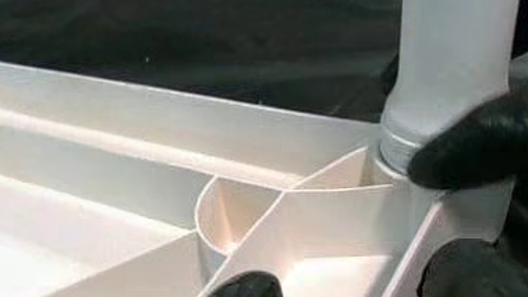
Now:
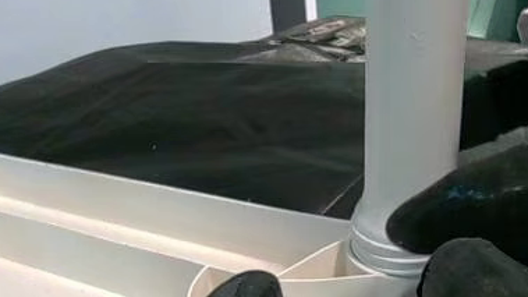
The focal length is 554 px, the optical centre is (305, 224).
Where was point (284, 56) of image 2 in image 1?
out of view
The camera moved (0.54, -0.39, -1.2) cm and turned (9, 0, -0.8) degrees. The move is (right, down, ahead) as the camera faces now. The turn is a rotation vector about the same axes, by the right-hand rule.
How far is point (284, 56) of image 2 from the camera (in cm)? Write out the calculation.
In image 1: out of view, so can't triangulate
Depth by eye ≈ 50.3 cm
